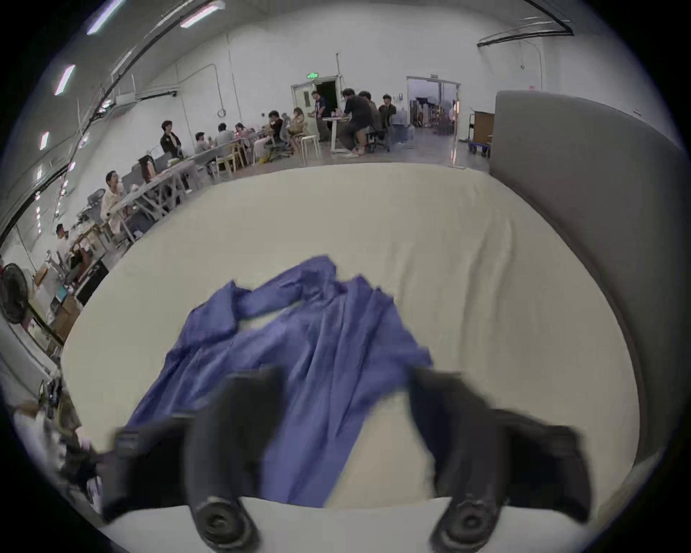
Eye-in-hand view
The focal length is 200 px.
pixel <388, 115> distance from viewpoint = 359.0cm
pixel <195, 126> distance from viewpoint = 487.3cm
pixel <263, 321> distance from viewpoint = 32.3cm
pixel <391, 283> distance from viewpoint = 36.3cm
